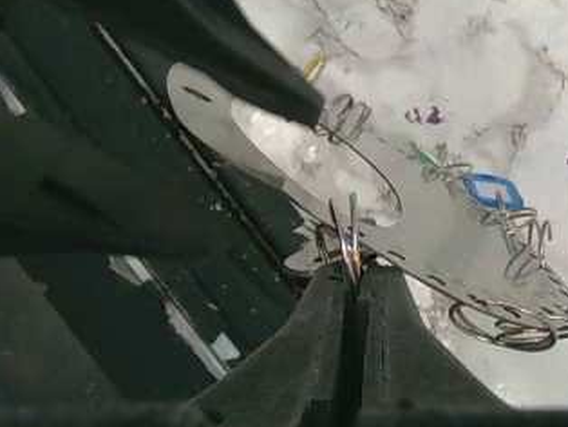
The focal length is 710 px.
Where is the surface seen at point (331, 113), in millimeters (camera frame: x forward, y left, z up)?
(392, -27, 56)

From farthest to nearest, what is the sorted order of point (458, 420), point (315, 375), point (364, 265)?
point (364, 265)
point (315, 375)
point (458, 420)

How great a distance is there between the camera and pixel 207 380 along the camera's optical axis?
0.431 m

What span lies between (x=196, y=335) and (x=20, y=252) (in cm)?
26.8

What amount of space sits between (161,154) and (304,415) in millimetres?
362

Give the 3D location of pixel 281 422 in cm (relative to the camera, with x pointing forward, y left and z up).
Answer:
(7.1, 0.0, -2.0)

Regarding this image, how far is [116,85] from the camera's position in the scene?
42.6 centimetres

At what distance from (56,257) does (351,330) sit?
0.371 meters

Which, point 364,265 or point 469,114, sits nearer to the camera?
point 364,265

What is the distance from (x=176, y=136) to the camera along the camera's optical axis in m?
0.420

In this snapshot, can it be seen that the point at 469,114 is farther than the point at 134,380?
No

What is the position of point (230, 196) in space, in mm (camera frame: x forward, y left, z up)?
(416, 29, 10)

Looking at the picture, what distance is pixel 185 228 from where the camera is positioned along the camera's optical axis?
0.201 meters

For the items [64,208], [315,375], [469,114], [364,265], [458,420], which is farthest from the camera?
[469,114]

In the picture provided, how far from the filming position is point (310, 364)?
0.297 ft

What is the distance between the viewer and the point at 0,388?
467 millimetres

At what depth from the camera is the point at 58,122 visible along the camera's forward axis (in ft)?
1.434

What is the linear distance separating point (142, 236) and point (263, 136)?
22.5 centimetres

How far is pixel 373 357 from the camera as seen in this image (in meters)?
0.092

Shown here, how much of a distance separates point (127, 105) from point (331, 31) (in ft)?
0.417

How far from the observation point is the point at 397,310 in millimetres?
110

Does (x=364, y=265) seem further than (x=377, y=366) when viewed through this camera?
Yes

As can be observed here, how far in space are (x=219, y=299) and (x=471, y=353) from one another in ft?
0.486
